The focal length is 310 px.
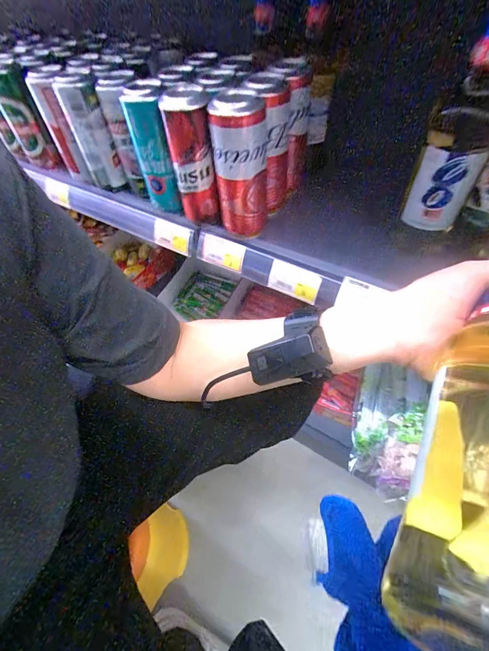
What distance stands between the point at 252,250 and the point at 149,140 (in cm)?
19.6

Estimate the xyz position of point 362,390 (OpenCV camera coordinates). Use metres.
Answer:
(0.241, 0.132, 0.635)

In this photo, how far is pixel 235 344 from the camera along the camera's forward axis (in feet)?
1.083

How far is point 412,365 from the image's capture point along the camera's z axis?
23.4cm

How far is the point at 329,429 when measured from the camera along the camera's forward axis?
2.186 feet

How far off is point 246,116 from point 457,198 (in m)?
0.243

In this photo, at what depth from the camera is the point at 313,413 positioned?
0.675 m

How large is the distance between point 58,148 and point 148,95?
0.873 feet

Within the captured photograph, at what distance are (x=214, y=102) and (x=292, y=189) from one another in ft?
0.621

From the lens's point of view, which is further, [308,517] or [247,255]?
[308,517]

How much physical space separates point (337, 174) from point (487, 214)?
0.260 m

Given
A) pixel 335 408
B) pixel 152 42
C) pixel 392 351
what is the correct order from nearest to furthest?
1. pixel 392 351
2. pixel 152 42
3. pixel 335 408

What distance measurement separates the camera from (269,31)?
35.9 centimetres

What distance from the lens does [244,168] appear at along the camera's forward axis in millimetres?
355

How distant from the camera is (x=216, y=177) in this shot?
40.0 centimetres

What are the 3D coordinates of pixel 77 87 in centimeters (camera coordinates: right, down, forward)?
(-23.2, -33.2, 43.2)

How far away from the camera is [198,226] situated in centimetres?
46.6

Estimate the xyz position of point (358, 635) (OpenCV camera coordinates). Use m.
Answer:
(0.054, 0.147, 0.147)

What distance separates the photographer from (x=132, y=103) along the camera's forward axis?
0.375 m

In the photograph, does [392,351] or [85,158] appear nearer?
[392,351]

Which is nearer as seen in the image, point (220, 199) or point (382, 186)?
point (220, 199)

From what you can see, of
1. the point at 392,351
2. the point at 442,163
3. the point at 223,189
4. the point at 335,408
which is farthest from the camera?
the point at 335,408

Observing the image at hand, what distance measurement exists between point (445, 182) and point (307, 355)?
260 millimetres
